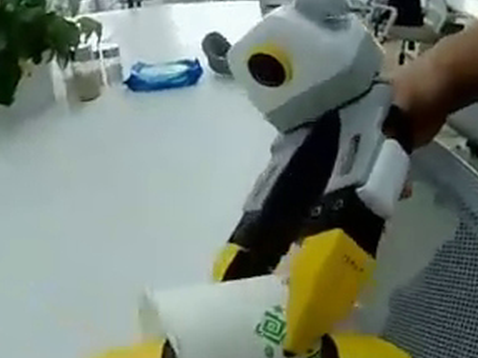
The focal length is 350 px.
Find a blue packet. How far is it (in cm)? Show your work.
Position in the image: (145, 77)
Edge pixels: (126, 79), (201, 72)
Span in the image = sqrt((201 - 126)**2 + (79 - 72)**2) = 75 px
True span ~ 17.1 cm
Depth = focal length * true span / span in the image = 350 * 17.1 / 75 = 79.8 cm
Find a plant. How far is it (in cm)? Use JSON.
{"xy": [12, 32], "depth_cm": 54.2}
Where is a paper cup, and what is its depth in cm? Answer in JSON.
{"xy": [224, 330], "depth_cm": 11.9}
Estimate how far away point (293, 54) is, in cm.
17.9
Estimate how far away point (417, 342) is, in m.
0.251
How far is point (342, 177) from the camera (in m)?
0.156
